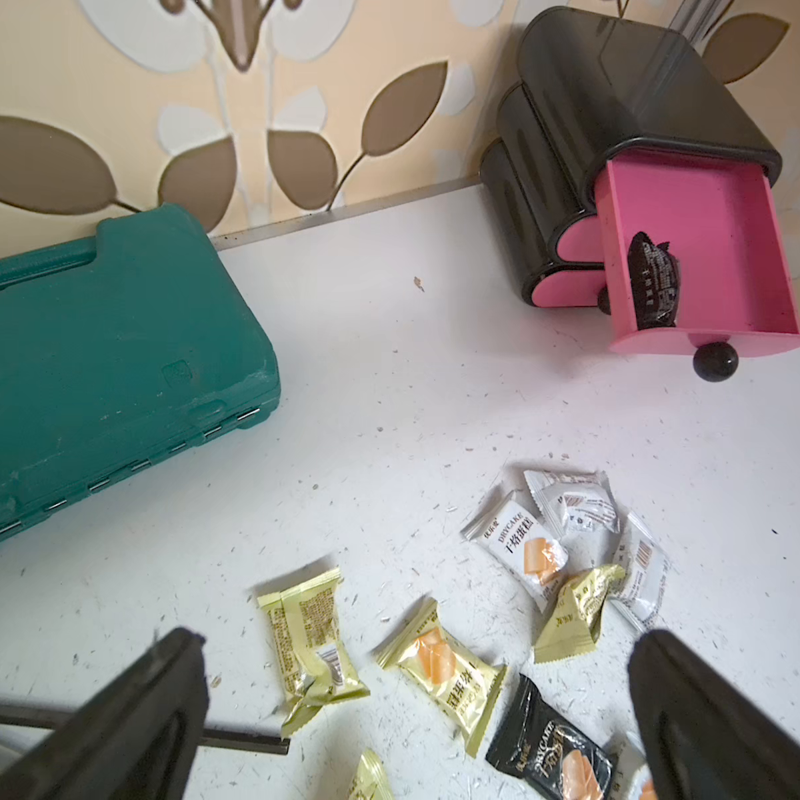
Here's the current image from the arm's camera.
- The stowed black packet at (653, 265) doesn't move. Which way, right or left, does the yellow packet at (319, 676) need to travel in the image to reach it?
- Right.
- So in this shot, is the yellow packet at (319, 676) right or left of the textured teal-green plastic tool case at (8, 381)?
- Right.
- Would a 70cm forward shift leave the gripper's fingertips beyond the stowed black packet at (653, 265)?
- Yes.
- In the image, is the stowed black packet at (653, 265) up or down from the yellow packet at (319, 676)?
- Up.
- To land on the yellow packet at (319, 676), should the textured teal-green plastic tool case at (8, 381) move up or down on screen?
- Down.
